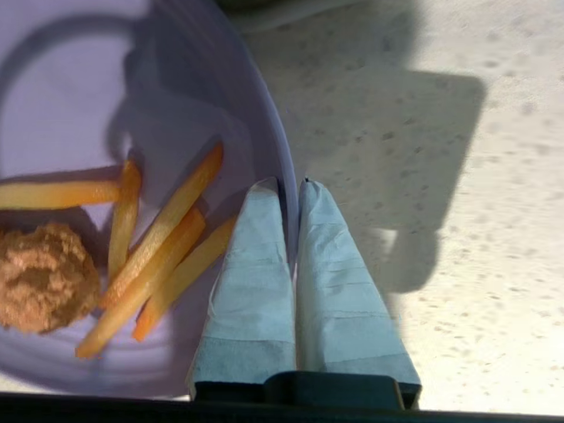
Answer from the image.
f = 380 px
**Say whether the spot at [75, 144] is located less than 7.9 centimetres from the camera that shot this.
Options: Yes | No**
No

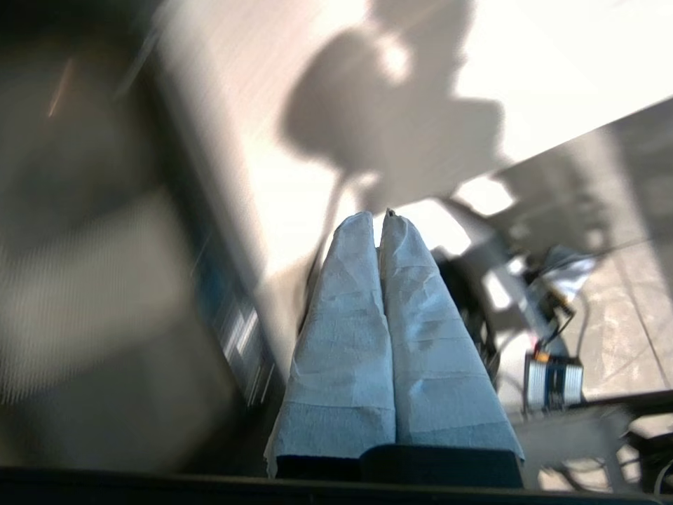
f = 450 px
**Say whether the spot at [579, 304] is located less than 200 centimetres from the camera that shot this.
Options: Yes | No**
Yes

